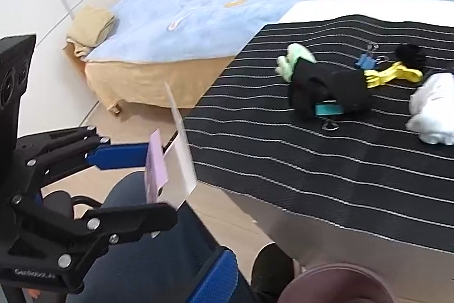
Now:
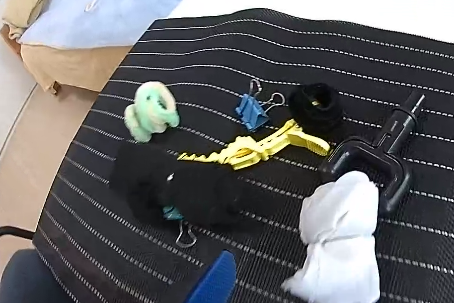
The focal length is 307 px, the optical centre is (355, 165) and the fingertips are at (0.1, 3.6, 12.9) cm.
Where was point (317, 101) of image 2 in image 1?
[413, 50]
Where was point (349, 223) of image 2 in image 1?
[442, 90]
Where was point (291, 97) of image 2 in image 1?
[395, 51]
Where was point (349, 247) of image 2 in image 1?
[443, 101]
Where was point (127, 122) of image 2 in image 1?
[281, 66]
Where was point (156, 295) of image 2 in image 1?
[306, 162]
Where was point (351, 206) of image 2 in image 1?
[442, 82]
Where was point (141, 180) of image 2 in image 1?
[310, 77]
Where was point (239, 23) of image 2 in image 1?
[344, 22]
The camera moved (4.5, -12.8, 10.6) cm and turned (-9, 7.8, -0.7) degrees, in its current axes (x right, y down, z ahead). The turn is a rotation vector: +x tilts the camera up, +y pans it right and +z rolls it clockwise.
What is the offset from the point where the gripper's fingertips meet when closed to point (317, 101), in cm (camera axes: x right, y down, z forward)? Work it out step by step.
Match in image 1: (413, 50)
Lens distortion: too large to triangulate
Estimated depth: about 18.3 cm
Right of the camera = (x - centre x) * depth / focal length = (317 - 355) * 18.3 / 307 = -2.3 cm
Down from the camera = (y - centre y) * depth / focal length = (101 - 165) * 18.3 / 307 = -3.8 cm
From the fingertips = (right, down, depth) - fingertips = (-2.3, -3.8, 18.3) - (0.1, 3.6, 12.9) = (-2.4, -7.4, 5.4) cm
Between the fingers? no
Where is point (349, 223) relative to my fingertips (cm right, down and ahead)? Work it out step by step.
Match in image 1: (442, 90)
Lens distortion: small
With the camera's turn undone = (442, 90) rotated by (9, -7.8, 0.7) degrees = (403, 40)
Shift in y = 40 - 223 = -183 px
Pixels from centre = 40 - 165 = -125 px
Depth = (focal length * move down - pixels from centre * move ahead) / shift = (307 * (-12.8) - (-125) * 10.6) / (-183) = (-3929.6 - (-1325)) / (-183) = -2604.6 / (-183) = 14.2 cm
Right of the camera = (x - centre x) * depth / focal length = (349 - 355) * 14.2 / 307 = -0.3 cm
Down from the camera = (y - centre y) * depth / focal length = (223 - 165) * 14.2 / 307 = 2.7 cm
From the fingertips = (right, down, depth) - fingertips = (-0.3, 2.7, 14.2) - (0.1, 3.6, 12.9) = (-0.4, -0.9, 1.3) cm
Between the fingers? no
